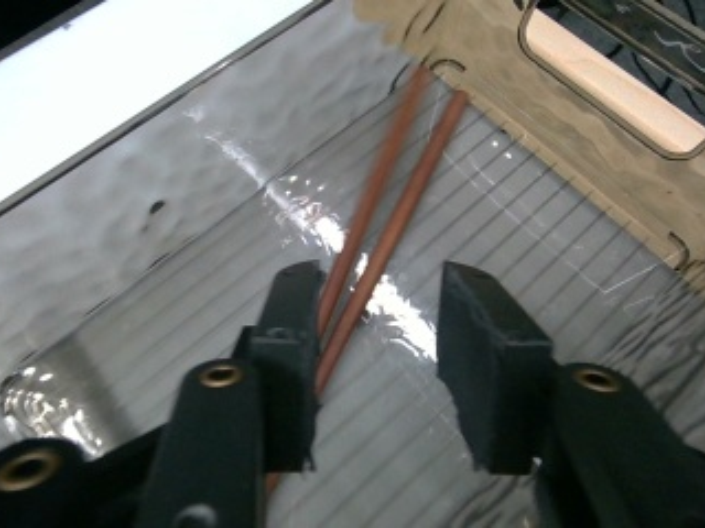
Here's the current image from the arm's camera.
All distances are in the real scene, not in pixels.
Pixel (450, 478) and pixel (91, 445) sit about 13.3 centimetres from each other.
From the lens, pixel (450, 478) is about 17.3 centimetres away.
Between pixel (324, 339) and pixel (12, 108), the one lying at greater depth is pixel (12, 108).
